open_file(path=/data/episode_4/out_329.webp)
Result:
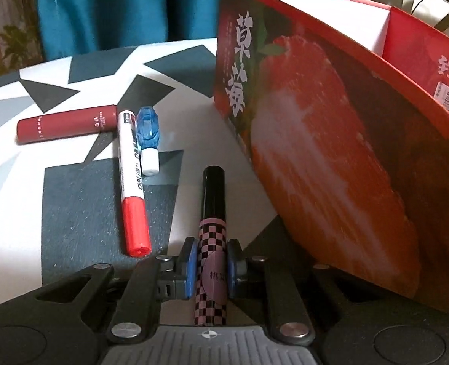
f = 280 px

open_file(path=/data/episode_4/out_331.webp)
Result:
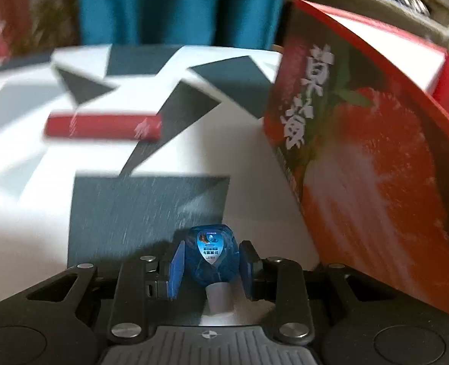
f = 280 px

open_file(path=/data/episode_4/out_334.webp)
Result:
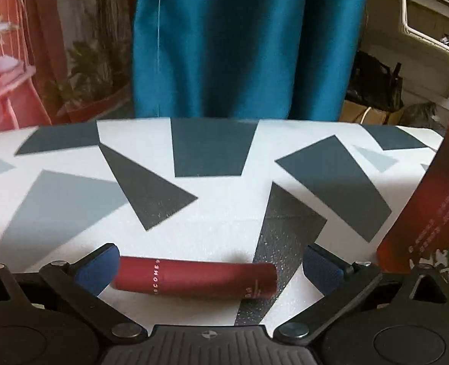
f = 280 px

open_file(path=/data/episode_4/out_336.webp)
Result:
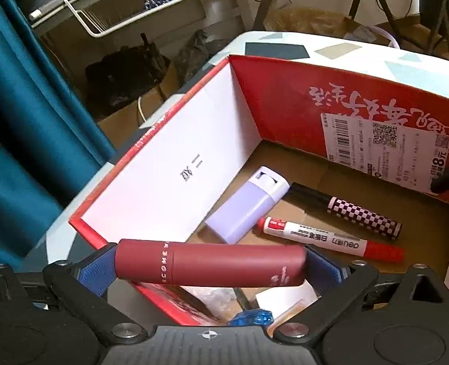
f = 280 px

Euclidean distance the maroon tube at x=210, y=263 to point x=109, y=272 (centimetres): 4.8
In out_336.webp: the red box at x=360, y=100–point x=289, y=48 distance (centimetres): 34.1
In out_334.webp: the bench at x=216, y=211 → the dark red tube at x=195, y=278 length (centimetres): 7.4
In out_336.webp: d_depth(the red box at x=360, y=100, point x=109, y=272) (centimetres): 9.2
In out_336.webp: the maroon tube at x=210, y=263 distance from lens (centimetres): 12.7
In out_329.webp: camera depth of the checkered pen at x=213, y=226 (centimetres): 15.0
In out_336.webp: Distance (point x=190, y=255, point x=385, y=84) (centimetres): 18.8
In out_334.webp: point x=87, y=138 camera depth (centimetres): 28.7
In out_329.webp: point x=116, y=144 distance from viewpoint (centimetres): 22.3
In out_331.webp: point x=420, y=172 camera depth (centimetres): 9.4
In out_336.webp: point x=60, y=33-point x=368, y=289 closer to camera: point x=368, y=289
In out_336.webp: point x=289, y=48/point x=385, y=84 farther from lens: point x=289, y=48
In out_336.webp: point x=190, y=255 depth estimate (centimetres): 12.9
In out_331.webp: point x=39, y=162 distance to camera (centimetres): 19.0
